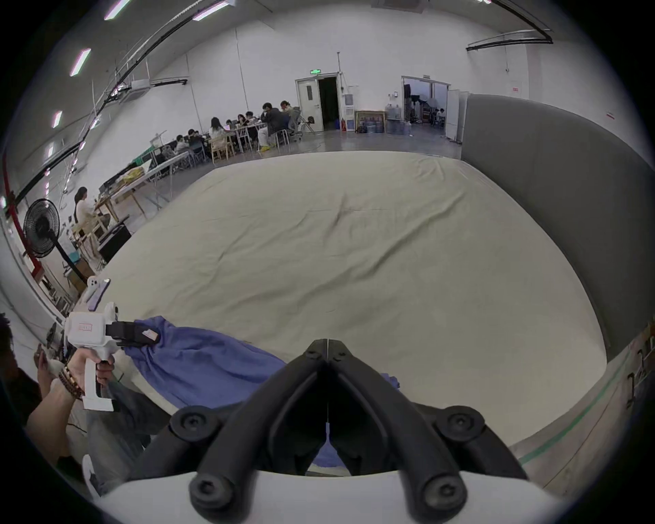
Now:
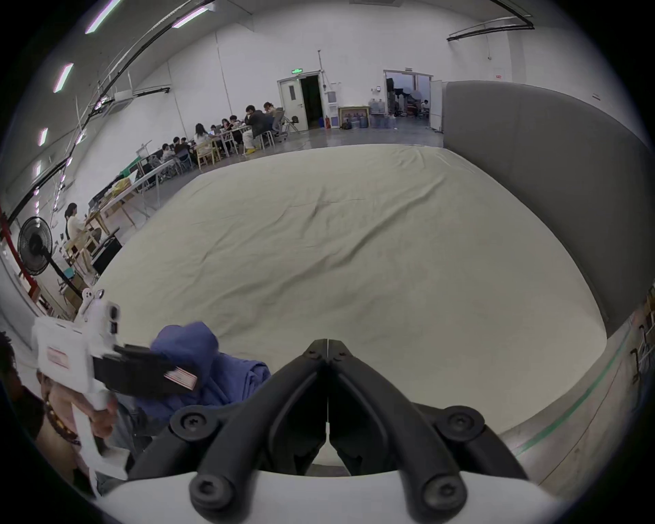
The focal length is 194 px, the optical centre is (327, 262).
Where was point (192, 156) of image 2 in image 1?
[206, 149]
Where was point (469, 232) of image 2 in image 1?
[488, 250]
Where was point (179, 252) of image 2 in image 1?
[193, 248]
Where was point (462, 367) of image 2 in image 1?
[477, 384]
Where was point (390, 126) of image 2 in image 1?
[405, 132]
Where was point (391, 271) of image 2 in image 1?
[415, 287]
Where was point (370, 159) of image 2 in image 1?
[390, 167]
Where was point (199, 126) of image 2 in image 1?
[214, 120]
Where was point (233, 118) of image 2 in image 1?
[250, 114]
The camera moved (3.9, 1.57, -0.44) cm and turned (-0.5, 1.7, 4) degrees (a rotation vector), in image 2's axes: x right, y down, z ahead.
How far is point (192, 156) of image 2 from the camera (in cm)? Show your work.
In image 1: (206, 149)
Lens distortion: too large to triangulate
Depth by eye ≈ 431.1 cm
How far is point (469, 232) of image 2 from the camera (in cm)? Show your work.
In image 1: (488, 250)
Lens distortion: too large to triangulate
Depth by eye ≈ 41.2 cm
